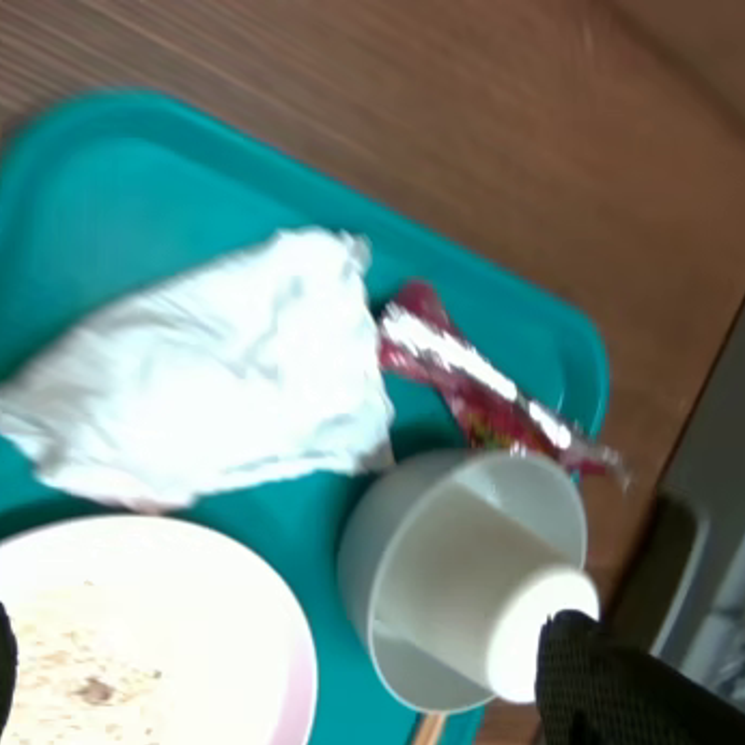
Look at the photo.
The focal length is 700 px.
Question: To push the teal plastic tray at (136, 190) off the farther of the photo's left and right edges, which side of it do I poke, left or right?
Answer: Left.

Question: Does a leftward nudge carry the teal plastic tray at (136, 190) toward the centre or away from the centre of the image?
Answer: Away from the centre.

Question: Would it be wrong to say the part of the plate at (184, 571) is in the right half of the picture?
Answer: Yes.

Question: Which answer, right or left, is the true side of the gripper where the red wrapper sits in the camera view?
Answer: Right.

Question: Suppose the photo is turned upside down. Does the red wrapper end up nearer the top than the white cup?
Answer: No.

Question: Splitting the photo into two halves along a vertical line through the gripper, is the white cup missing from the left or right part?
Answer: Left.

